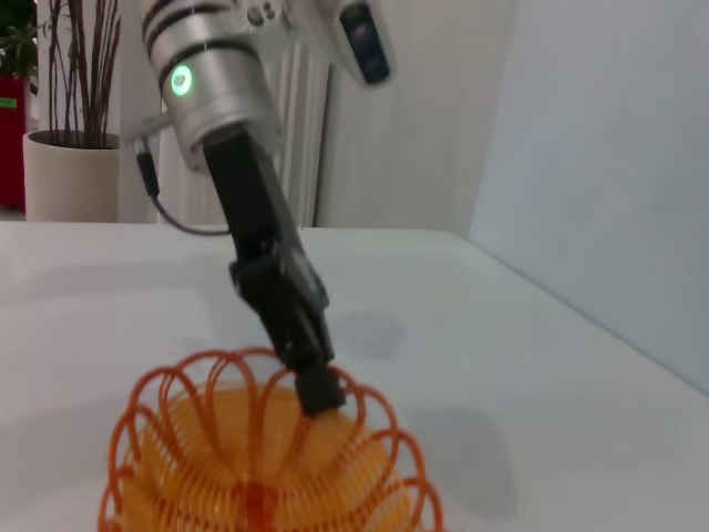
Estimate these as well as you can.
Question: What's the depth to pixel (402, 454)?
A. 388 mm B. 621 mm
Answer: A

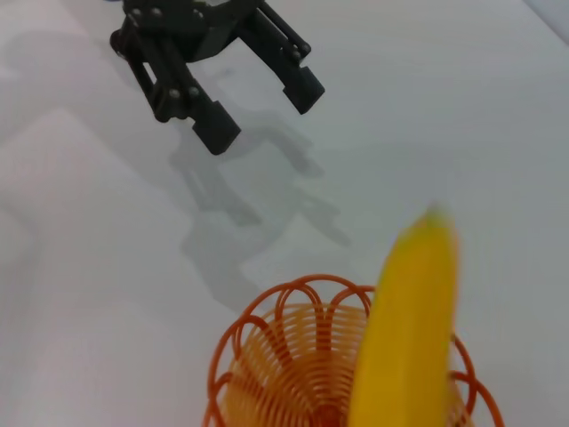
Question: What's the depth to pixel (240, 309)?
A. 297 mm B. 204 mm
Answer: A

